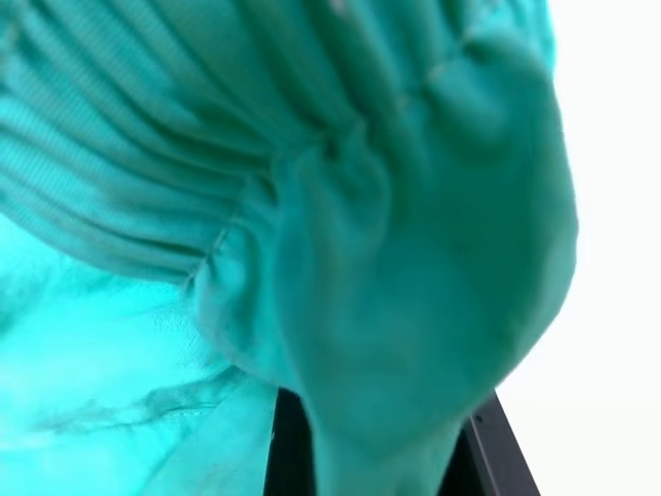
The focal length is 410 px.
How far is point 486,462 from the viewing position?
6.7 cm

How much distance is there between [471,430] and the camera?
7.0 cm

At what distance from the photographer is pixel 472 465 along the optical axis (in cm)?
6.7

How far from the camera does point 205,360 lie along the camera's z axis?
9.1 cm
